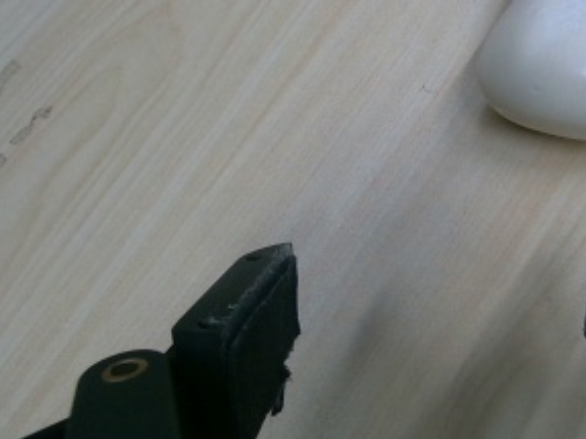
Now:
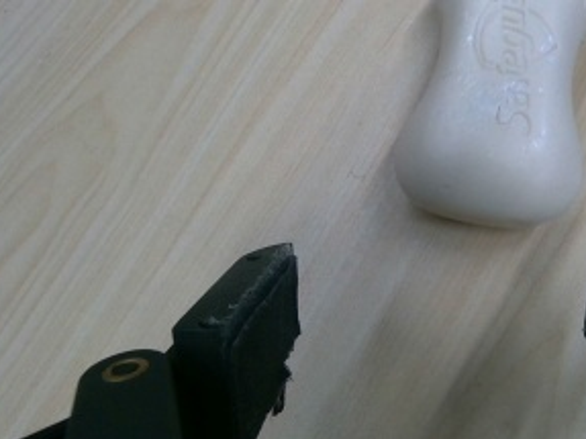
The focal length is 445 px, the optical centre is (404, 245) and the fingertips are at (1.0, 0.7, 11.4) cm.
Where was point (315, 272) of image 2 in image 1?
[383, 183]
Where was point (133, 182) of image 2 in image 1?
[199, 88]
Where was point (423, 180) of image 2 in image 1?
[511, 81]
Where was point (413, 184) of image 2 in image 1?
[498, 88]
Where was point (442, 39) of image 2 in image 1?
out of view
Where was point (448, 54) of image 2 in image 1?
out of view
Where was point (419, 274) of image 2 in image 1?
[491, 189]
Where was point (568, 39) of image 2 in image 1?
out of view
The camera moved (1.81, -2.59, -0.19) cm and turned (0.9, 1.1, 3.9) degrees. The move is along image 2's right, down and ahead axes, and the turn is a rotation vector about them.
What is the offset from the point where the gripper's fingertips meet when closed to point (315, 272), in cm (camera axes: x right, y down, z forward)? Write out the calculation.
In image 1: (383, 183)
Lens distortion: small
Without the rotation = (383, 183) rotated by (-0.9, -1.1, -3.9) degrees = (371, 192)
Disparity in y = 192 - 272 = -80 px
Pixels from centre = 192 - 245 = -53 px
Depth = (focal length * move down - pixels from centre * move ahead) / disparity = (445 * (-2.59) - (-53) * (-0.19)) / (-80) = (-1152.55 - 10.07) / (-80) = -1162.62 / (-80) = 14.5 cm
Right of the camera = (x - centre x) * depth / focal length = (315 - 404) * 14.5 / 445 = -2.9 cm
Down from the camera = (y - centre y) * depth / focal length = (272 - 245) * 14.5 / 445 = 0.9 cm
Offset = (right, down, depth) - fingertips = (-2.9, 0.9, 14.5) - (1.0, 0.7, 11.4) = (-3.9, 0.2, 3.1) cm
If I closed now, would that point be between the fingertips? no
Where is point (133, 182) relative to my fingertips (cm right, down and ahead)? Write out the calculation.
In image 1: (199, 88)
Lens distortion: small
Without the rotation = (199, 88) rotated by (-0.9, -1.1, -3.9) degrees = (180, 109)
Disparity in y = 109 - 182 = -73 px
Pixels from centre = 109 - 245 = -136 px
Depth = (focal length * move down - pixels from centre * move ahead) / disparity = (445 * (-2.59) - (-136) * (-0.19)) / (-73) = (-1152.55 - 25.84) / (-73) = -1178.39 / (-73) = 16.1 cm
Right of the camera = (x - centre x) * depth / focal length = (133 - 404) * 16.1 / 445 = -9.8 cm
Down from the camera = (y - centre y) * depth / focal length = (182 - 245) * 16.1 / 445 = -2.3 cm
Offset = (right, down, depth) - fingertips = (-9.8, -2.3, 16.1) - (1.0, 0.7, 11.4) = (-10.8, -3.0, 4.7) cm
If I closed now, would that point be between the fingertips? no
